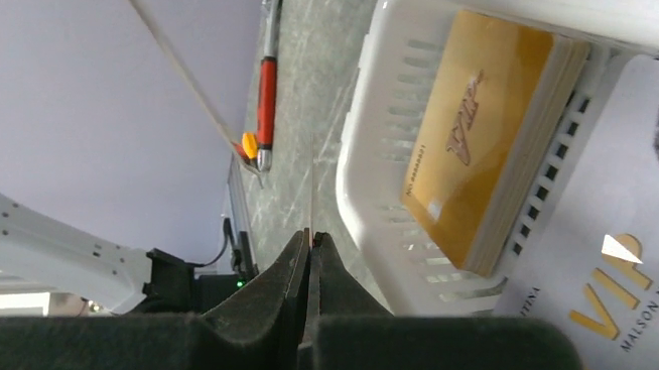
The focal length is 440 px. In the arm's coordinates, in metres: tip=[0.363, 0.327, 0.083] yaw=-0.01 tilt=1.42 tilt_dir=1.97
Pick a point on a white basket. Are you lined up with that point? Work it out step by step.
White basket: pixel (602, 13)
Going straight down, the gripper lands at: (448, 247)
Gap right in the image ≈ 0.092 m
Gap up in the image ≈ 0.033 m
Image right, in the arm's axes = (cos(yaw), sin(yaw)) = (cos(-0.01), sin(-0.01)) = (1.000, -0.010)
Image up, in the arm's axes = (-sin(yaw), cos(yaw)) = (0.010, 1.000)
Move = gap right × image right + gap up × image up = 0.092 × (1.000, -0.010) + 0.033 × (0.010, 1.000) = (0.092, 0.032) m
Target = tip + move = (0.363, 0.327) + (0.092, 0.032) = (0.455, 0.359) m
Length of the move = √(0.092² + 0.032²) = 0.097 m
Lined up (within 0.02 m)? 0.097 ≥ 0.02, so no
